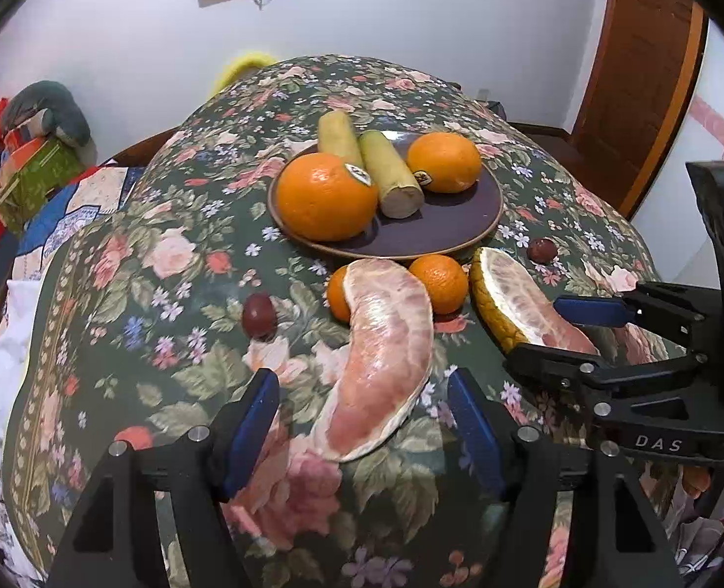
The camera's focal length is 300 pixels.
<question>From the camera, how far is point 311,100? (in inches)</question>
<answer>Around 15.5 in</answer>
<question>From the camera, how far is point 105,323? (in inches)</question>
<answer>Around 6.0 in</answer>
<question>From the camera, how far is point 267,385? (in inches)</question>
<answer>Around 4.0 in</answer>
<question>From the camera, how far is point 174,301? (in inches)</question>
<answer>Around 6.8 in</answer>
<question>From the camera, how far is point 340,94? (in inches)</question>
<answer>Around 16.3 in</answer>
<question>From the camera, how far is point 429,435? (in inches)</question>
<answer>Around 5.1 in</answer>
